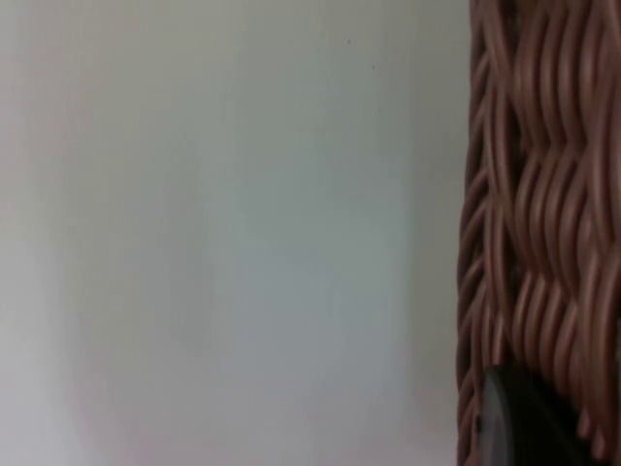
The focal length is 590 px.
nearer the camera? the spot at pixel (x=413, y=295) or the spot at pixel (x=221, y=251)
The spot at pixel (x=221, y=251)

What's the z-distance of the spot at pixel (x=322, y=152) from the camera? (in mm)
266 mm

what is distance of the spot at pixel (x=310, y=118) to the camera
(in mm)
260 mm

